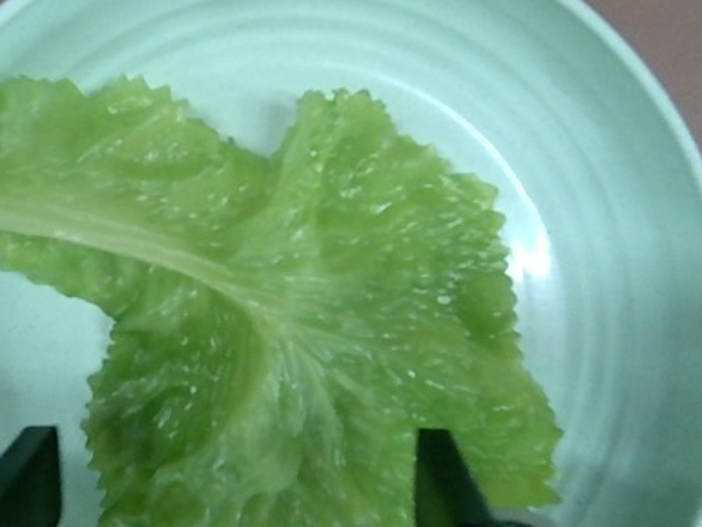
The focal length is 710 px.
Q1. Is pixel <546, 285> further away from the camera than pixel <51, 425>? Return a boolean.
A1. true

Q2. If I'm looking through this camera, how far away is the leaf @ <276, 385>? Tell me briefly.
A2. Somewhere near 15.1 cm.

